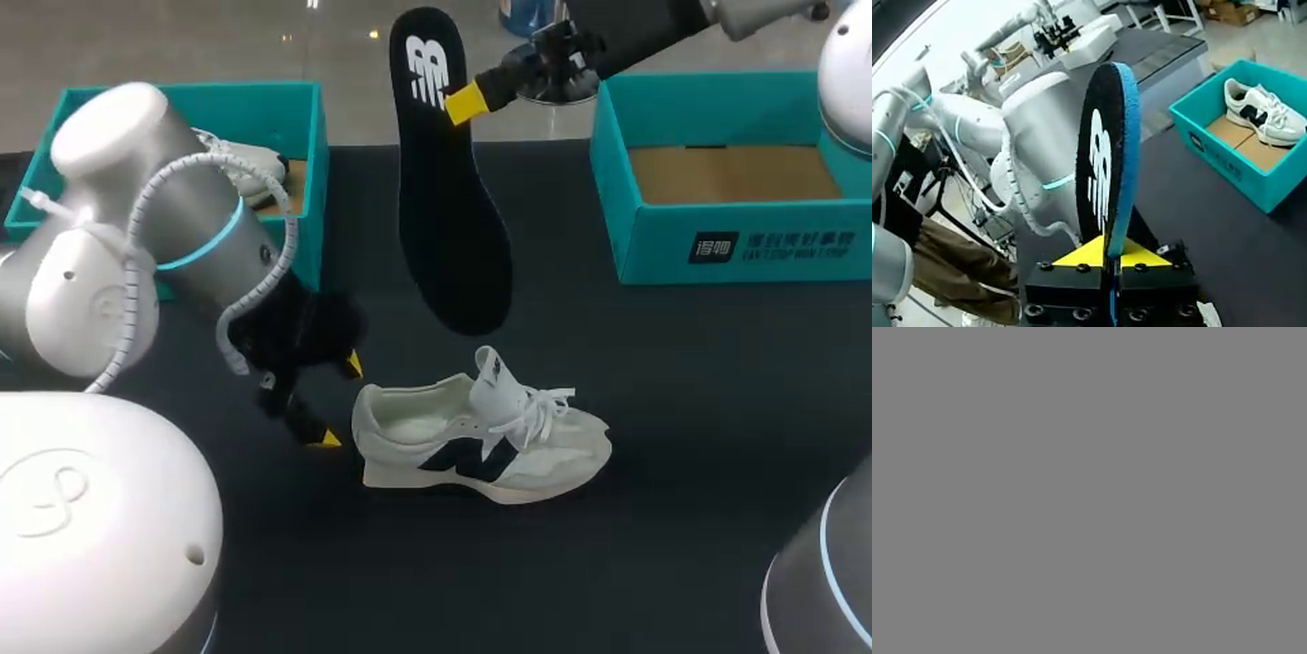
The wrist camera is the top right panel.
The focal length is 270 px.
**Question:** What's the distance from my viewpoint to pixel (954,52)?
a) 3.96 m b) 8.15 m
**Answer:** a) 3.96 m

**Question:** i need the depth for pixel (1168,80)
a) 3.45 m b) 2.09 m c) 5.70 m d) 1.26 m
**Answer:** d) 1.26 m

**Question:** How far from the camera would you say pixel (952,55) is?
a) 2.64 m b) 3.98 m
**Answer:** b) 3.98 m

**Question:** Estimate depth: pixel (1273,59).
a) 1.95 m b) 3.15 m c) 5.11 m
**Answer:** a) 1.95 m

**Question:** Depth to pixel (1255,179), please.
a) 0.45 m b) 0.30 m
**Answer:** a) 0.45 m

**Question:** What depth does the camera see pixel (1126,33) at?
a) 1.96 m b) 8.93 m c) 3.25 m d) 5.39 m
**Answer:** a) 1.96 m

**Question:** What's the camera's distance to pixel (945,158)?
a) 0.76 m b) 1.28 m c) 2.18 m d) 3.69 m
**Answer:** c) 2.18 m

